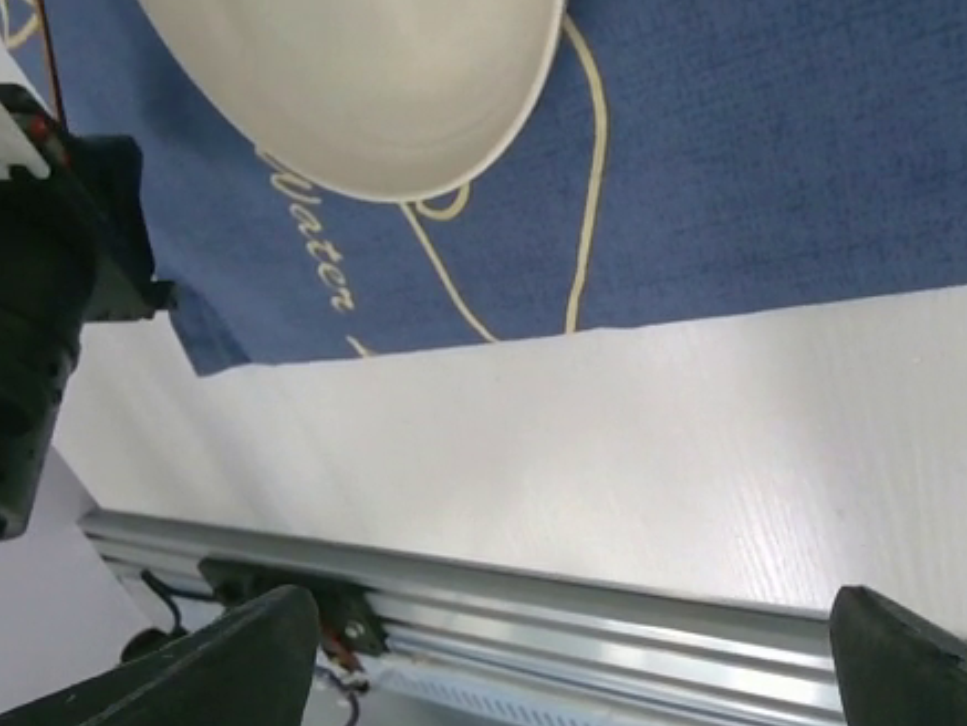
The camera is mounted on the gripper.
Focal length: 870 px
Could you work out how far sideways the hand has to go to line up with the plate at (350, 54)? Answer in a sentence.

My estimate is 0.085 m left.

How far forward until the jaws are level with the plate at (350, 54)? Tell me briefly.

0.247 m more.

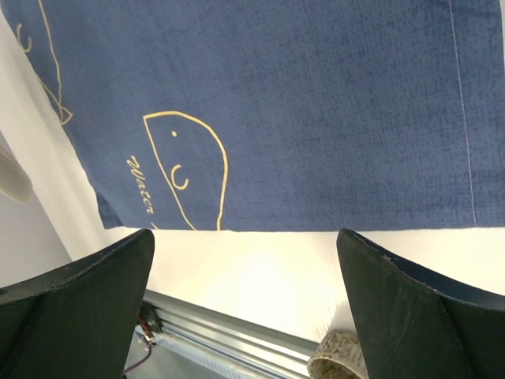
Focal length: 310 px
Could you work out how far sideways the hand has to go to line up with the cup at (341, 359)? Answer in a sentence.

My estimate is 0.089 m right.

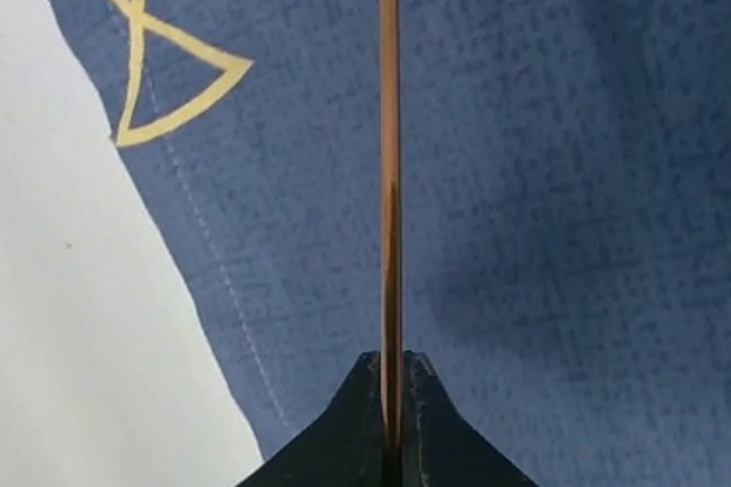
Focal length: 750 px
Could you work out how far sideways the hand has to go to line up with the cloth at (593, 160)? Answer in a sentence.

My estimate is 0.033 m right.

